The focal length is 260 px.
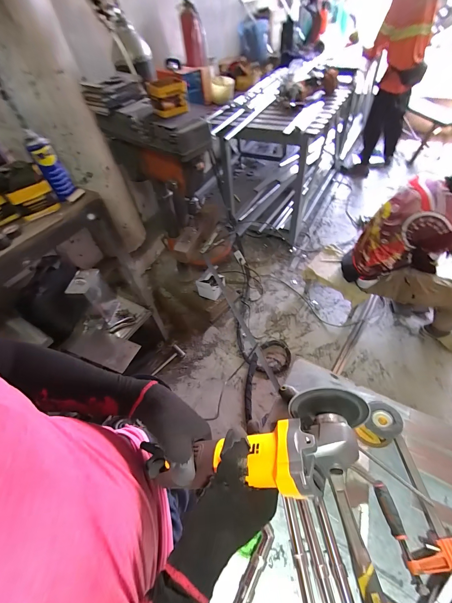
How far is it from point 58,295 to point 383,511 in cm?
144.9

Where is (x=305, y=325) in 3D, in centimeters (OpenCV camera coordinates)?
(53.3, 15.9, 173.7)

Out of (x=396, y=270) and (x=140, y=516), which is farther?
(x=396, y=270)

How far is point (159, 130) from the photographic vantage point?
970 mm

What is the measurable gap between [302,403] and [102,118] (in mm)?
1430

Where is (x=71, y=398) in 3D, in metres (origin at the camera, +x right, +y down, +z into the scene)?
(-0.234, 0.146, 0.394)

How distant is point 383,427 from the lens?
51.6 centimetres

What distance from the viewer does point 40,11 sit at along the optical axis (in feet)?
4.097

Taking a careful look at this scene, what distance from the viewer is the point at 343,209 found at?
2525 millimetres

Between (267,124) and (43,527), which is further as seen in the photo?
(267,124)

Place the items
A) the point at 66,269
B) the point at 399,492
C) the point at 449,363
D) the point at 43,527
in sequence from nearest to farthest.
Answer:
the point at 43,527
the point at 399,492
the point at 66,269
the point at 449,363

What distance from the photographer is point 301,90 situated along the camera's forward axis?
1.776m

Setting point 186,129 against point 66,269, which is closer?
point 186,129

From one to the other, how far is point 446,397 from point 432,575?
130.4cm

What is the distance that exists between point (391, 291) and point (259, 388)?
34.43 inches

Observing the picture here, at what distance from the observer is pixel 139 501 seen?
1.087ft

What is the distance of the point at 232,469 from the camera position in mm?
299

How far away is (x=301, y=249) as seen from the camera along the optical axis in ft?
7.272

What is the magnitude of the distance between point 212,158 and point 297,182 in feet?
2.852

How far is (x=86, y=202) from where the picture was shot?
2.938 ft

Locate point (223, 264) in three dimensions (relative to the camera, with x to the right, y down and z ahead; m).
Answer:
(-0.020, -0.308, 2.152)

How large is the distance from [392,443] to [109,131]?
1.563 metres

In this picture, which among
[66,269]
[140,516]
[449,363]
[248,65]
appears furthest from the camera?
[248,65]
